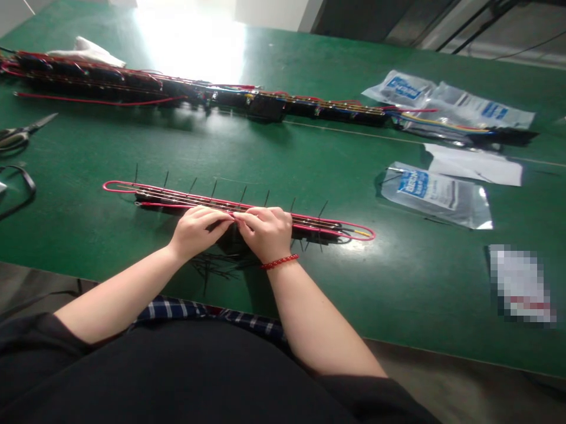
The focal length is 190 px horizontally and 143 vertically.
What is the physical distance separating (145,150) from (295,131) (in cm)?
39.7

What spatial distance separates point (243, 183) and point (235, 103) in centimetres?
34.6

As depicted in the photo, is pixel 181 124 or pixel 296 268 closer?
pixel 296 268

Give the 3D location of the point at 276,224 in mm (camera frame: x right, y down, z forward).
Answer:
(-12, 27, 315)

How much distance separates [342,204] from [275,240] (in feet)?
0.764

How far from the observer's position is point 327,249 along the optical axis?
0.412 m

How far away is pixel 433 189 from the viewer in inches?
20.57

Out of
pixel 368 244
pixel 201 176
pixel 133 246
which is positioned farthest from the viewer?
pixel 368 244

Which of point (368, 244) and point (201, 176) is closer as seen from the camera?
point (201, 176)

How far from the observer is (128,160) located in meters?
0.356

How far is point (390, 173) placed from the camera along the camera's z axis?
0.557 metres

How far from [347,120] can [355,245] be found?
0.461m

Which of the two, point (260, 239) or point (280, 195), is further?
point (280, 195)

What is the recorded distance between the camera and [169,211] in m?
0.343

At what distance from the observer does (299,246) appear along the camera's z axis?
15.60 inches

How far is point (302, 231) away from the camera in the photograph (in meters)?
0.408

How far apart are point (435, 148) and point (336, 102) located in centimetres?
29.9

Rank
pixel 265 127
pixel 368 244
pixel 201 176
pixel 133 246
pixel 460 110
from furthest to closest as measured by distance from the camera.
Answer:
1. pixel 460 110
2. pixel 265 127
3. pixel 368 244
4. pixel 201 176
5. pixel 133 246

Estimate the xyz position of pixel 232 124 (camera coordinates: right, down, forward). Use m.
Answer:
(-0.136, -0.318, 0.499)

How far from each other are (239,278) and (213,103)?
2.019 feet

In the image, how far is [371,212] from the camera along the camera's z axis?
49.1 centimetres

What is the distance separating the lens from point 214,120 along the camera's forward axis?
491 millimetres

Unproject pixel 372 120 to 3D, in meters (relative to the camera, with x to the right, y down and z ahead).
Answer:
(0.231, -0.339, 0.624)
